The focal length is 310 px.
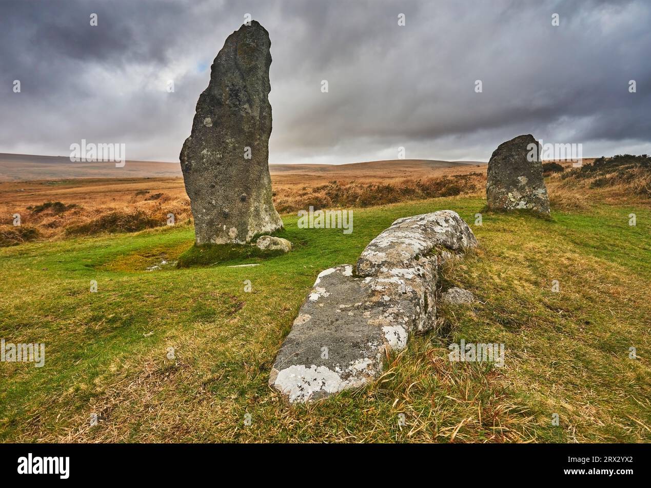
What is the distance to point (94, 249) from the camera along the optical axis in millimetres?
14595

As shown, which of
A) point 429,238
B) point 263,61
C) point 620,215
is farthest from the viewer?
point 620,215

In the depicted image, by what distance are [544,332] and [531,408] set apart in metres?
2.67

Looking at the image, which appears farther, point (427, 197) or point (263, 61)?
point (427, 197)

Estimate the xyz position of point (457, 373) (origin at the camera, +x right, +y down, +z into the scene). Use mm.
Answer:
(1669, 1639, 3952)

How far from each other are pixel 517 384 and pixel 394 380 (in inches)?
64.3

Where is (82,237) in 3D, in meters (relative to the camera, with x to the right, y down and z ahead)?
(-13.99, -0.37, 18.01)

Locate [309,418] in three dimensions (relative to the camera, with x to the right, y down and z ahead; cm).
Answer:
(-16, 181, 324)

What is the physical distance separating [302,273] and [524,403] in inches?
256

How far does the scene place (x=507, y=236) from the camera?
418 inches

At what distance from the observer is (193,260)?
38.2 ft

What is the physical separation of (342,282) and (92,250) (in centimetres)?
1397

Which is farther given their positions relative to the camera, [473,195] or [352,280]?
[473,195]

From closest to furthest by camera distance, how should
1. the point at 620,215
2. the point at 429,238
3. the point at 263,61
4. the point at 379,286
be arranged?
the point at 379,286, the point at 429,238, the point at 263,61, the point at 620,215

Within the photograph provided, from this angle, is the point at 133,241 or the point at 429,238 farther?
the point at 133,241

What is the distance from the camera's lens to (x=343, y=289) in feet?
18.3

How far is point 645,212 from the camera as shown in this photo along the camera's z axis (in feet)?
51.9

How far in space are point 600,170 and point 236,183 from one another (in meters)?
32.4

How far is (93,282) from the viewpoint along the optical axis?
8.55 metres

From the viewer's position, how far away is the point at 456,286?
22.0ft

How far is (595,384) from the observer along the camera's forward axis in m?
4.26

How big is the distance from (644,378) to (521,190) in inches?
487

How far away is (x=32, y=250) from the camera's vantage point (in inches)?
584
